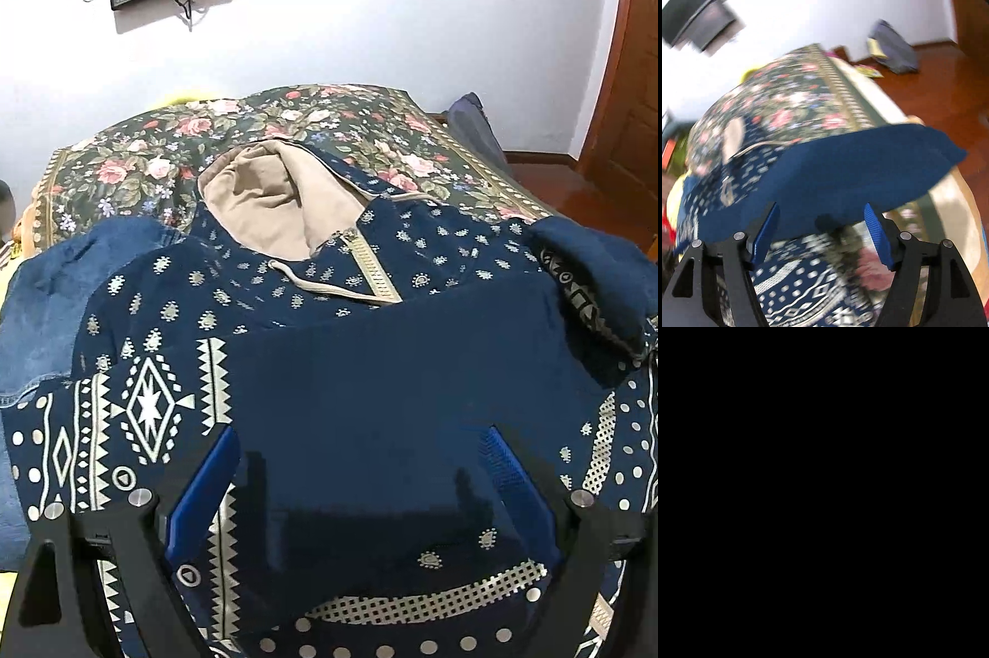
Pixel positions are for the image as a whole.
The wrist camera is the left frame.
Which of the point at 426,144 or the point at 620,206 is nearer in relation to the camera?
the point at 426,144

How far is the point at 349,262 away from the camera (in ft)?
0.783

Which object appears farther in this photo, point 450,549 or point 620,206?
point 620,206

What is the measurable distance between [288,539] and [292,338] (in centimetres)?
9.6

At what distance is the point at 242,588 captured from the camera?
0.113 meters

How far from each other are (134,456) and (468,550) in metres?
0.163

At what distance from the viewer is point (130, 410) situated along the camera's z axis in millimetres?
135

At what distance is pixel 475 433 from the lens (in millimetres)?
160

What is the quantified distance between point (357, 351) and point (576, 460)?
148 millimetres

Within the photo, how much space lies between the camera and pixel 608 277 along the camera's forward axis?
0.177 metres

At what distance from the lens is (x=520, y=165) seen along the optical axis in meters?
1.490

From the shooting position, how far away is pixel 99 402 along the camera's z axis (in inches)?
5.29

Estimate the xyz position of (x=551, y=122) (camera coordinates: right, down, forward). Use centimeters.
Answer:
(121.0, -118.3, 133.8)

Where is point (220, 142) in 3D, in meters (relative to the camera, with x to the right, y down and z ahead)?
(-0.170, -0.281, 0.445)

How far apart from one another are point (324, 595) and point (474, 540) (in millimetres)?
78

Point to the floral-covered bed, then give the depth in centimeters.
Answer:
(272, 123), 46.1 centimeters

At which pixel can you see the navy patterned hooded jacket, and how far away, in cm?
(388, 367), 17.0 cm

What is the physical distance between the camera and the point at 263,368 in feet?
0.527
